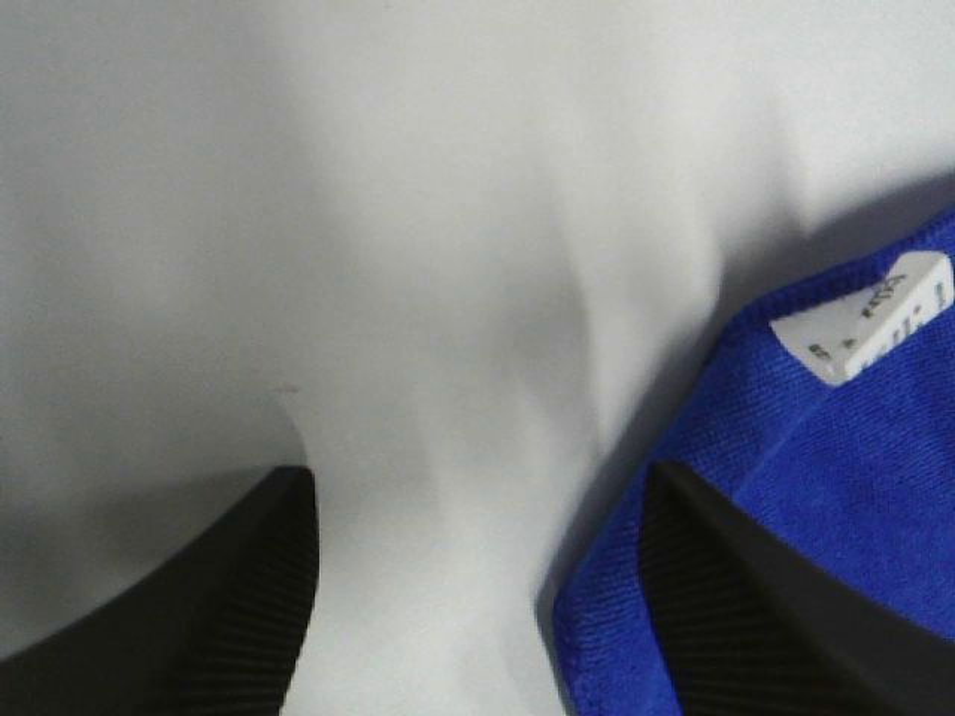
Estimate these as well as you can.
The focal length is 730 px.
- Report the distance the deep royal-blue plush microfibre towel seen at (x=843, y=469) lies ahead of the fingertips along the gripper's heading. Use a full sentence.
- The remaining forward travel before the fingers are even with the deep royal-blue plush microfibre towel is 0.050 metres.
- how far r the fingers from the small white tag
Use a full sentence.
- The straight-line distance between the gripper tips and the small white tag is 0.071 metres.
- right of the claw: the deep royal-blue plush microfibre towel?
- Yes.
